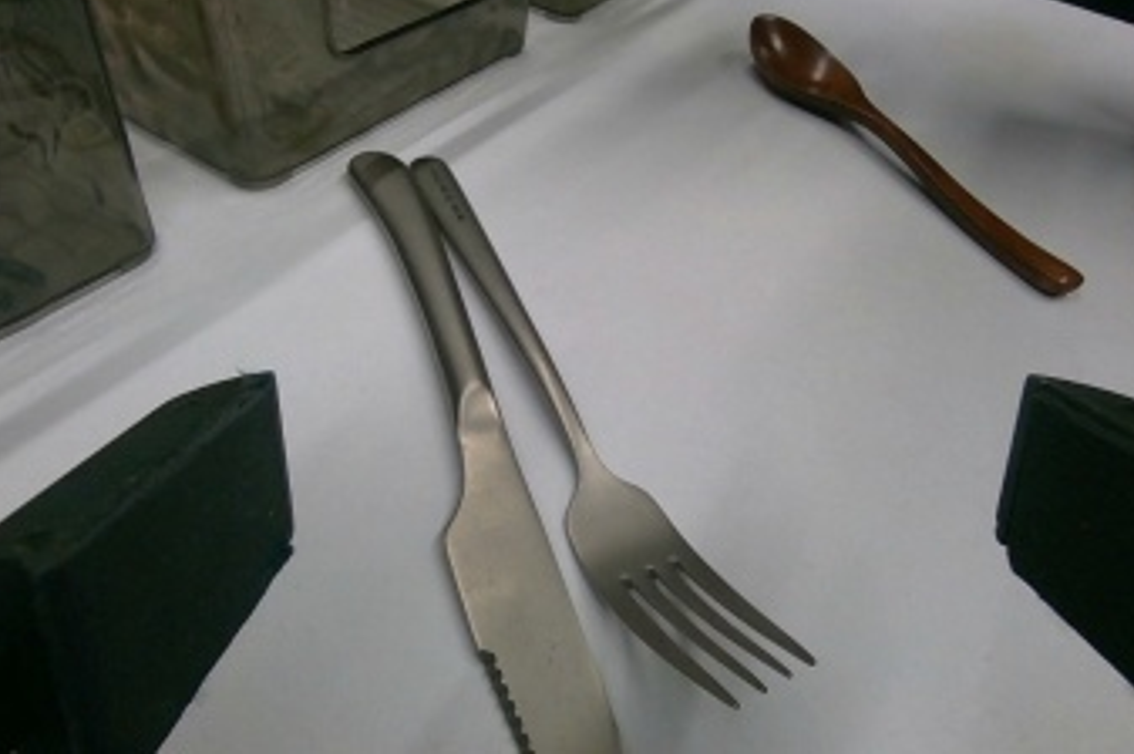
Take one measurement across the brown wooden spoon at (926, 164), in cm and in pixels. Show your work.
Physical span ~ 17.1 cm
Edge pixels: (752, 33), (1083, 282)
Span in pixels = sqrt((1083 - 752)**2 + (282 - 33)**2) = 414 px
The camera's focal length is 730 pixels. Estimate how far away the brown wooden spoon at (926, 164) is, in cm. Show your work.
Depth = focal length * physical span / span in pixels = 730 * 17.1 / 414 = 30.2 cm
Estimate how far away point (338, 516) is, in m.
0.16
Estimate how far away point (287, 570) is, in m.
0.15
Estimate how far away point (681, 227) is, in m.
0.25
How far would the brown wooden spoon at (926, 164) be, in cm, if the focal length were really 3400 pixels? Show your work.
Depth = focal length * physical span / span in pixels = 3400 * 17.1 / 414 = 140.4 cm
